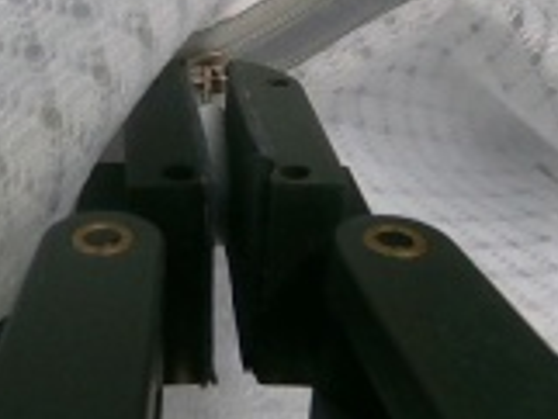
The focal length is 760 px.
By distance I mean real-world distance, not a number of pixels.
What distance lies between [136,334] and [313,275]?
25mm

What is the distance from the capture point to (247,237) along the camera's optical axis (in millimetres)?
87

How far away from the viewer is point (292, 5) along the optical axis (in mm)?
128

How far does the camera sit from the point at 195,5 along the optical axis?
109 millimetres

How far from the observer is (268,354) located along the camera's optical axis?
0.284ft

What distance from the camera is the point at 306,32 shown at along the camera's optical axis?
13.1 cm

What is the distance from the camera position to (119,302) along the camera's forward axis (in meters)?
0.07

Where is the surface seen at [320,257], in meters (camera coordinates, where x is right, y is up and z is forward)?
(0.004, -0.005, 0.082)

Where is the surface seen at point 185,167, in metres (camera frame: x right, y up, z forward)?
(-0.011, 0.005, 0.085)

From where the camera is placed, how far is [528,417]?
0.189ft

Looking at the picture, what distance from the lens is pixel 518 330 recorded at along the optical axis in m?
0.07

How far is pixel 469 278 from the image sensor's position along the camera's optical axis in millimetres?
72

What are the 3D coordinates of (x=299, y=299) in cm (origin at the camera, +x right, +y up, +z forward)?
(0.2, -1.0, 8.4)

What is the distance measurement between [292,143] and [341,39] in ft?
0.19
